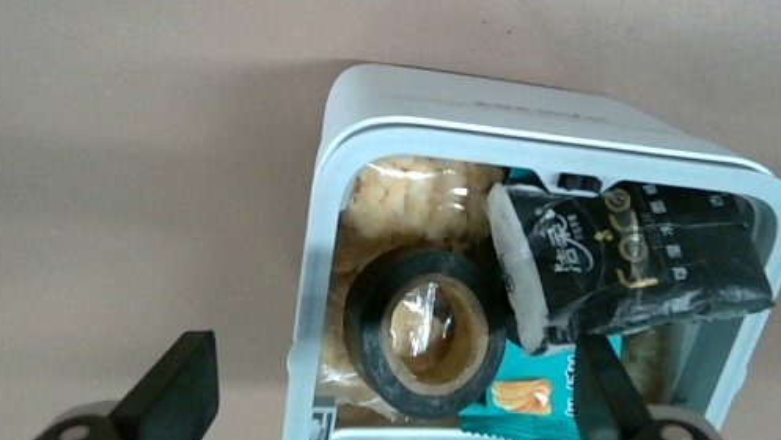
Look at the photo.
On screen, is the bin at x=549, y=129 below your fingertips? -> no
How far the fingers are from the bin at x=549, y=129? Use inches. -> 3.1 in
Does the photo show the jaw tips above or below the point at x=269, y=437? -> above
